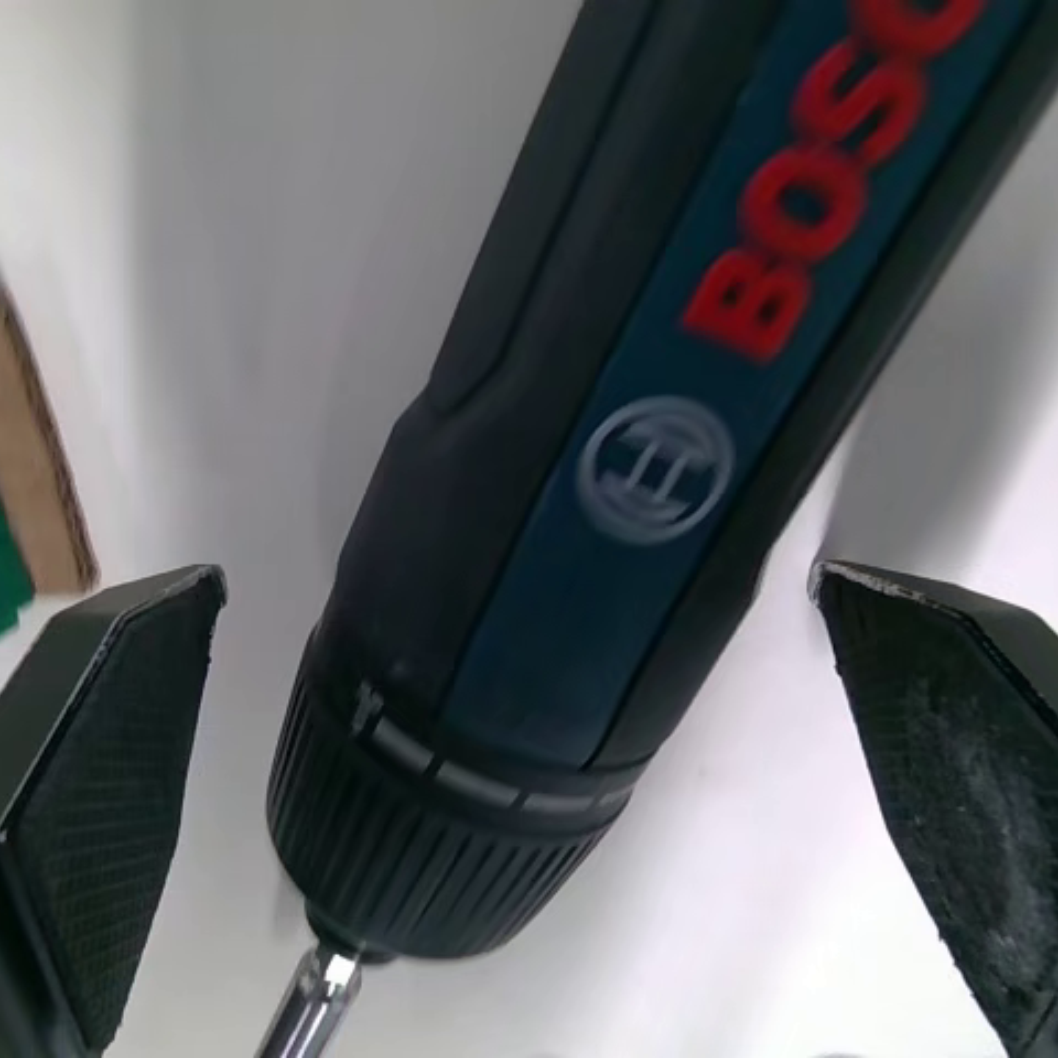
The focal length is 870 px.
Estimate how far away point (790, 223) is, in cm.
6.7
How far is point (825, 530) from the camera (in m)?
0.10
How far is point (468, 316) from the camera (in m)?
0.08
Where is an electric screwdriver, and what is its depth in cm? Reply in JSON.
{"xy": [750, 181], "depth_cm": 6.6}
